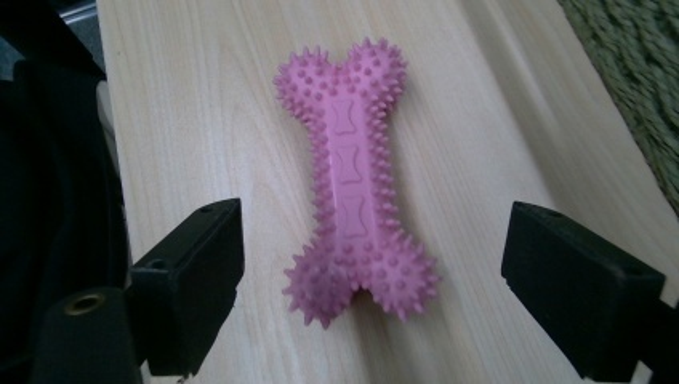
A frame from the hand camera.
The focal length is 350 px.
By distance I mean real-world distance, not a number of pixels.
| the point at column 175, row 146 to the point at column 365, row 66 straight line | 10.6 cm |
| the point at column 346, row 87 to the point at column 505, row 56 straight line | 8.4 cm |
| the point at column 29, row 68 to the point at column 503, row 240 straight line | 40.4 cm |
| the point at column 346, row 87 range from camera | 14.8 cm |
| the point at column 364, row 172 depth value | 13.7 cm |
